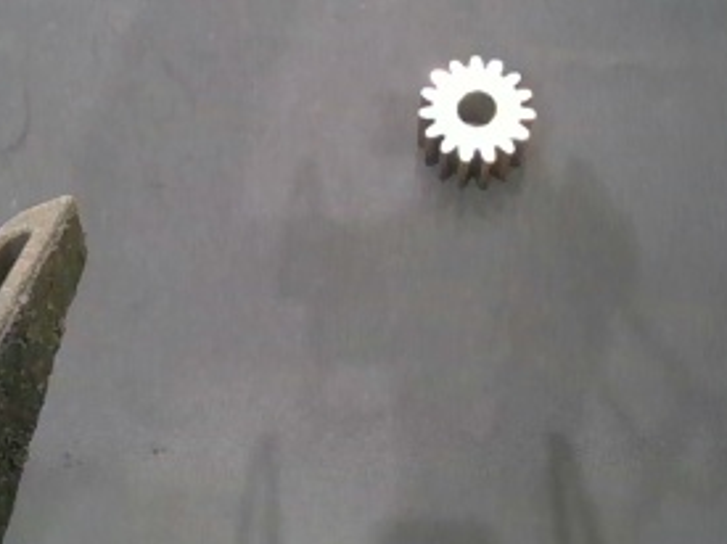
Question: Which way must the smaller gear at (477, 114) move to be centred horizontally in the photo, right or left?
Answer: left

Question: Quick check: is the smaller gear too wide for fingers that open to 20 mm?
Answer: Yes.

